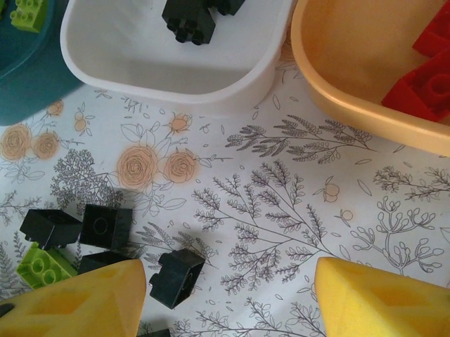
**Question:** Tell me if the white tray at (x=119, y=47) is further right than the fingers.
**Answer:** No.

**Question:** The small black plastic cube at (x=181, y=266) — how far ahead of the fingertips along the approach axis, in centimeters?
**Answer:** 6.9 cm more.

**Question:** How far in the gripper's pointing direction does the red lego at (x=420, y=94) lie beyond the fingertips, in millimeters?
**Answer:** Estimated 91 mm.

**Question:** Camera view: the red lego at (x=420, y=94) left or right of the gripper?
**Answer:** Right, that's it.

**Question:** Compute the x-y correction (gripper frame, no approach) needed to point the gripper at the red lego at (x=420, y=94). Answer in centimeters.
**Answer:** You'd move 11.2 cm to the right and 4.4 cm up.

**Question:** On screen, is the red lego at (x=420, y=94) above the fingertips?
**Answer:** Yes.

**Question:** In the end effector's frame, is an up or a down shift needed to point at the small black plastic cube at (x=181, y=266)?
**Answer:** Go down.

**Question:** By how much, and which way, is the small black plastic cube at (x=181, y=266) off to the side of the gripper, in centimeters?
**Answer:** Probably 3.1 cm to the left.

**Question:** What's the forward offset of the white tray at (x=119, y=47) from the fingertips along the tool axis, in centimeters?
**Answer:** Estimated 20.4 cm.

